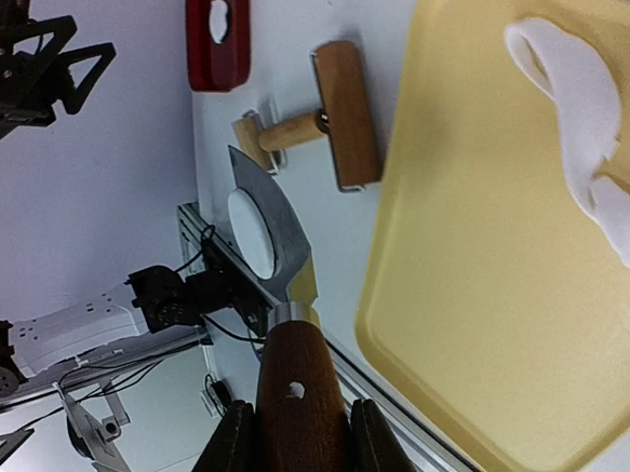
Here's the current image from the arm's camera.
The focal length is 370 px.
The range from the camera to the white dough scrap at (593,140) is 13.5 centimeters.
The range from the camera to point (483,431) is 24.0 centimeters.
The range from the camera to point (175,255) is 68.4 centimeters.
The range from the camera to point (254,360) is 59.7 centimeters.
The range from the camera to point (99,365) is 66.2 centimeters.
The range from the camera to point (549,331) is 18.4 centimeters.
